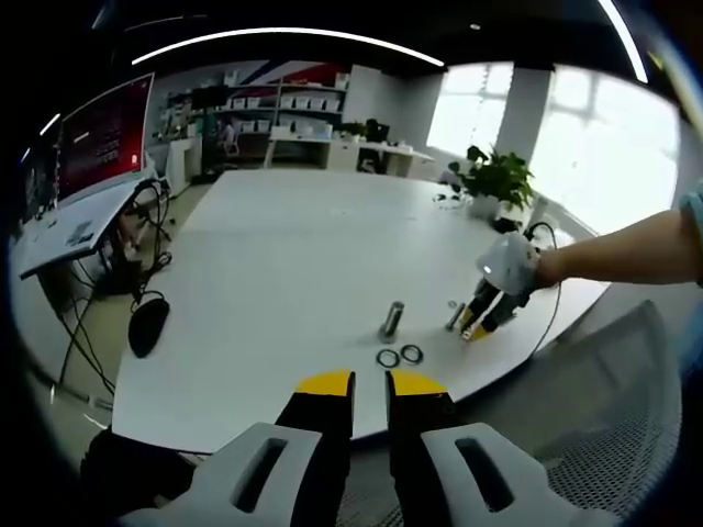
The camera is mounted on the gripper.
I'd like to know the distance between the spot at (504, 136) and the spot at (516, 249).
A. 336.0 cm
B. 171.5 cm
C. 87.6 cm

A

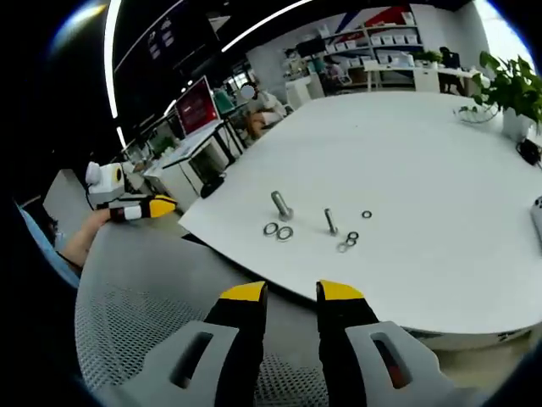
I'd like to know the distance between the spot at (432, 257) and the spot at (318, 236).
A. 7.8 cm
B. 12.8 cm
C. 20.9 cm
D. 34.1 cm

C

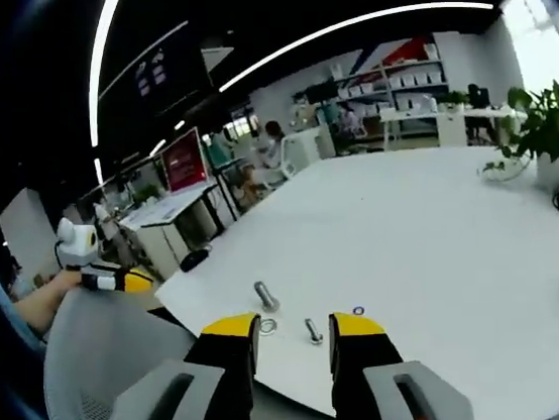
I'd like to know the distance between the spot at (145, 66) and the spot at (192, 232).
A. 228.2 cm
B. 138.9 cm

A

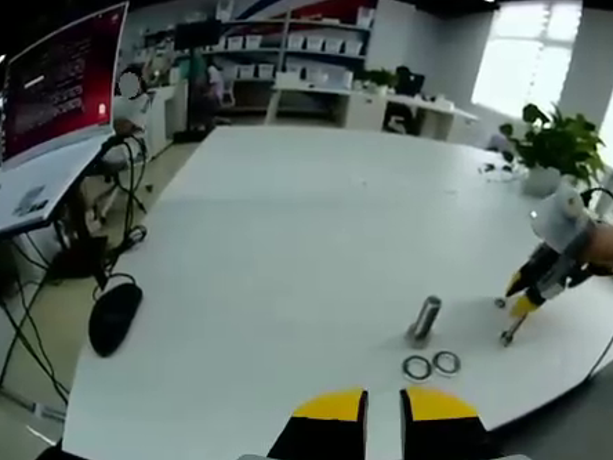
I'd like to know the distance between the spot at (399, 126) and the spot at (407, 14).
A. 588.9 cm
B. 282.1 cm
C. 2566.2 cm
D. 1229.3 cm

B

